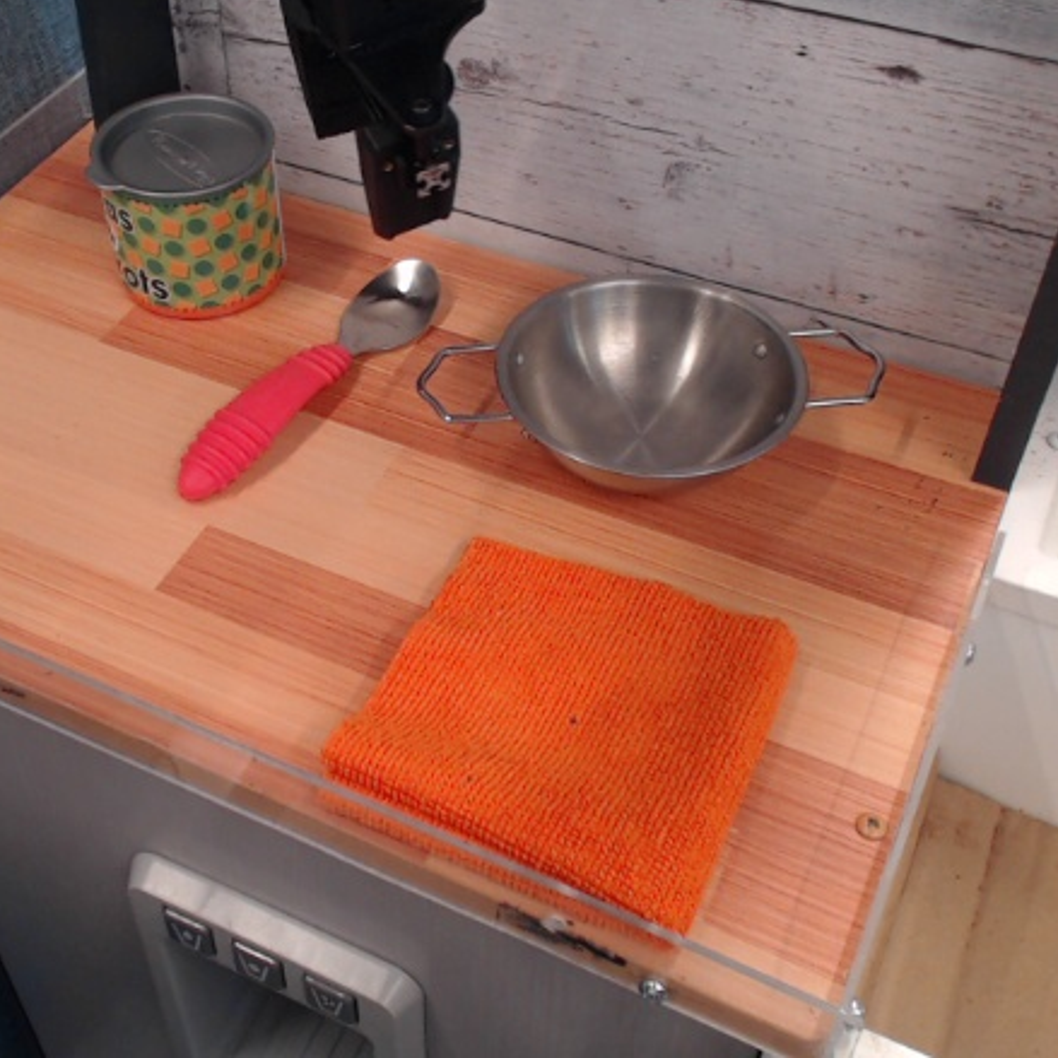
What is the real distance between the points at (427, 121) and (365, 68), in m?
0.030
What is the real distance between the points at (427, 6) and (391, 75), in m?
0.024
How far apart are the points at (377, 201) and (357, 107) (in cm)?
6.6
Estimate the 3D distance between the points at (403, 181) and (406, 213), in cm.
2.6
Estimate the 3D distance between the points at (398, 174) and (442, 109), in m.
0.030
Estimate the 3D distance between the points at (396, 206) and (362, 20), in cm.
5.8
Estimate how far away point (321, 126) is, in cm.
50.6
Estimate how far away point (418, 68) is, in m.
0.429
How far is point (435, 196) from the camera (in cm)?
47.1
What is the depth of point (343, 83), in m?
0.495
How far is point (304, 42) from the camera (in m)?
0.474
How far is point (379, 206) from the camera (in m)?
0.456
